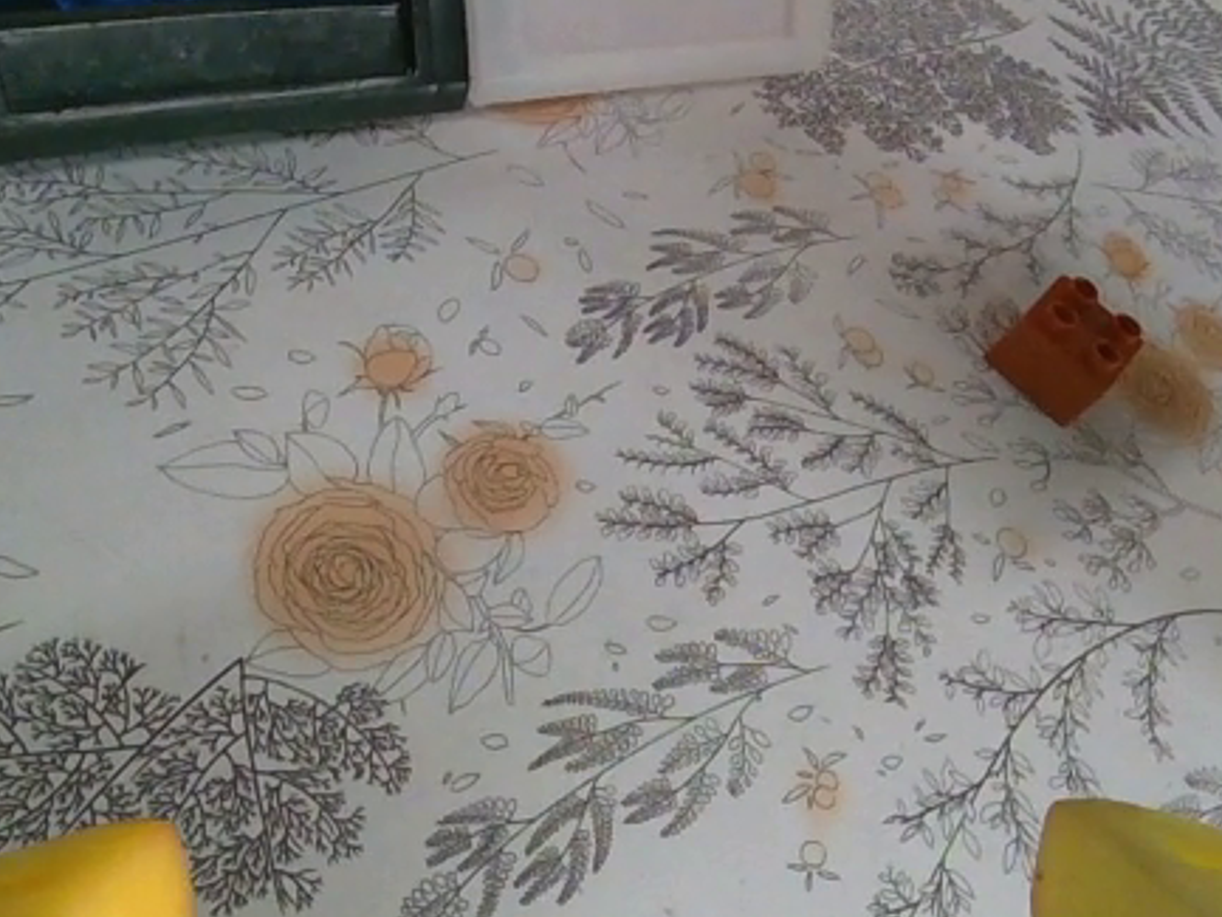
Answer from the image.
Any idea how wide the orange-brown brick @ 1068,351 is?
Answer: 30 millimetres
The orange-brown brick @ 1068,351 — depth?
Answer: 313 millimetres
